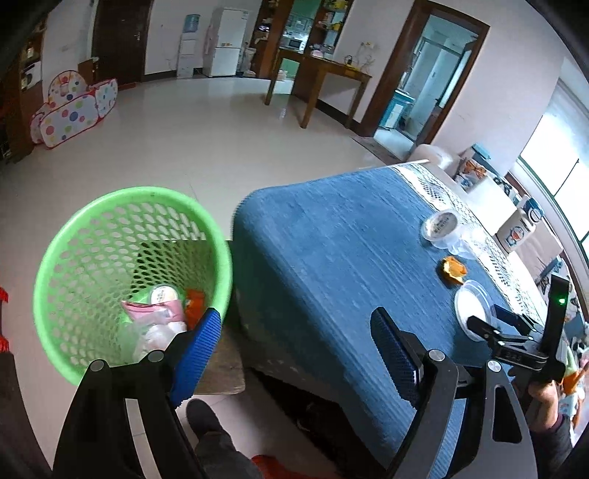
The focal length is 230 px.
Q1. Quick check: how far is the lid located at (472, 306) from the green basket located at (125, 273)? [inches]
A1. 22.7 in.

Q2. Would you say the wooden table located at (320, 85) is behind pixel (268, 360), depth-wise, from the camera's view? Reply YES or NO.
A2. YES.

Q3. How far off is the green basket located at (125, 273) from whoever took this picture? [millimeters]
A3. 331 mm.

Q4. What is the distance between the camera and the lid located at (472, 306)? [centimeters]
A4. 24.7 cm.

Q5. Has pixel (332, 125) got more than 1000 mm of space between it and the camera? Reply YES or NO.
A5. YES.

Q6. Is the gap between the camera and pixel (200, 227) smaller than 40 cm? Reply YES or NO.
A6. YES.

